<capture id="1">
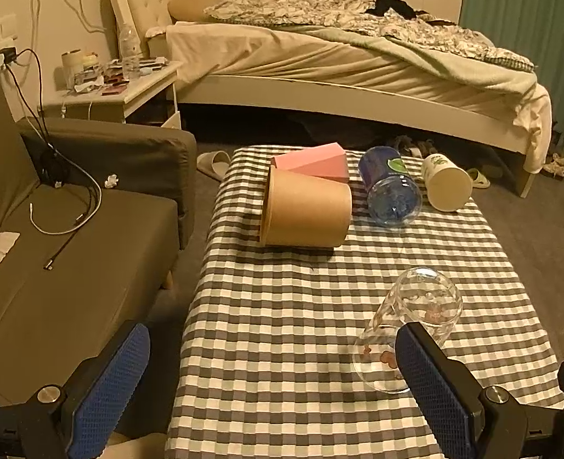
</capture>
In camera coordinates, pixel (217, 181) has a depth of 1.383 meters.
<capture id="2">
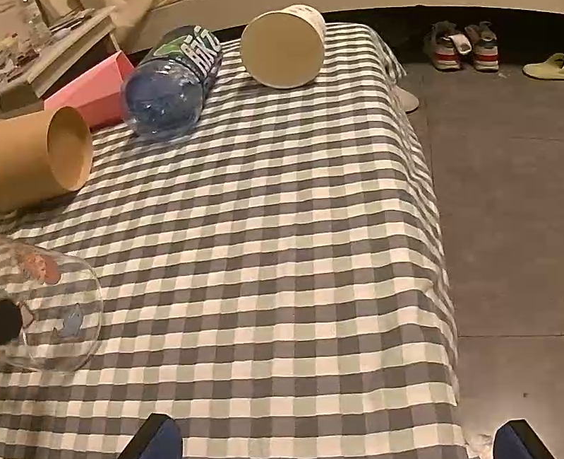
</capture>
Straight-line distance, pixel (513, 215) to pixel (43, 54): 1.273 meters.
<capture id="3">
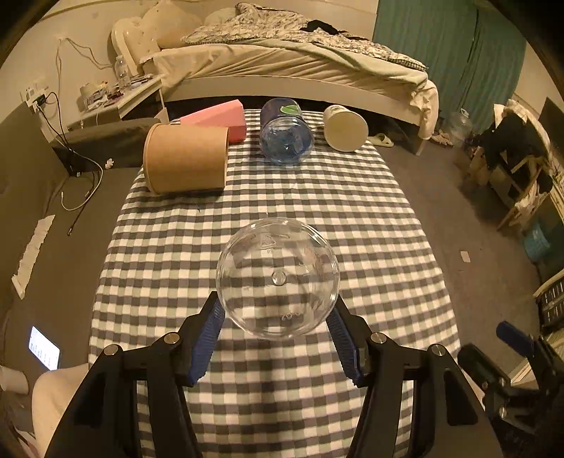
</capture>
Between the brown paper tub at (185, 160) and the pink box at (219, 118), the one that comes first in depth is the brown paper tub.
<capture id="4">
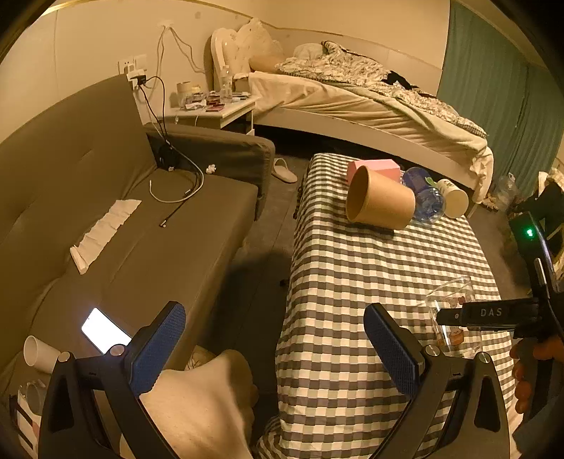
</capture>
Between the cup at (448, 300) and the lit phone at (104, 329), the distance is 0.654 meters.
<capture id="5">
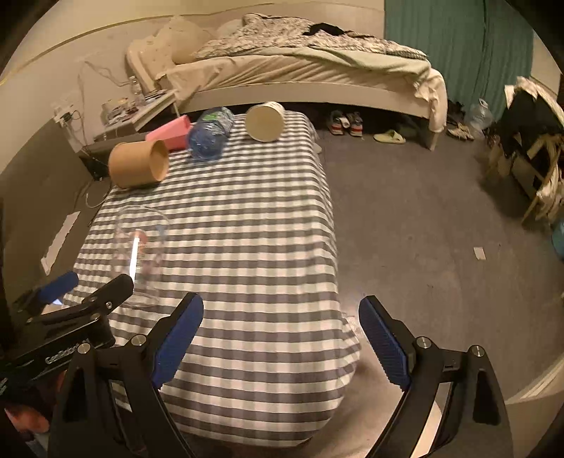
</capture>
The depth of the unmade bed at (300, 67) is 0.990 meters.
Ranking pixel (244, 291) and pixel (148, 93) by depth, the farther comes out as pixel (148, 93).
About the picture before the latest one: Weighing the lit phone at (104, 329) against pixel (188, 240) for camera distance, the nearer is the lit phone at (104, 329).
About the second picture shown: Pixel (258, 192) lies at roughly 0.279 meters from the camera.
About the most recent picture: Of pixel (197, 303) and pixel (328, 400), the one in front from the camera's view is pixel (197, 303).
